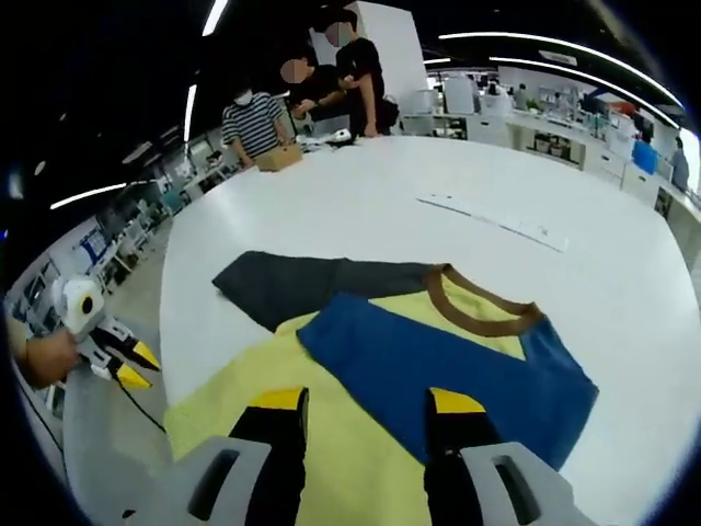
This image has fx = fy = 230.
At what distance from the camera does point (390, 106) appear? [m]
Somewhere near 1.021 m.

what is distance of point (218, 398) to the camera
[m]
Looks like 0.208 m.

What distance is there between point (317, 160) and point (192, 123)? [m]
About 5.773 m, straight-line.

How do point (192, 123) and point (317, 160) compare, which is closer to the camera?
Point (317, 160), it seems.

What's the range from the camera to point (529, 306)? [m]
It's roughly 0.205 m from the lens.

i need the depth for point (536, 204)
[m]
Looks like 0.351 m.

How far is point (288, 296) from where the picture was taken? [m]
The camera is 0.307 m from point (288, 296).

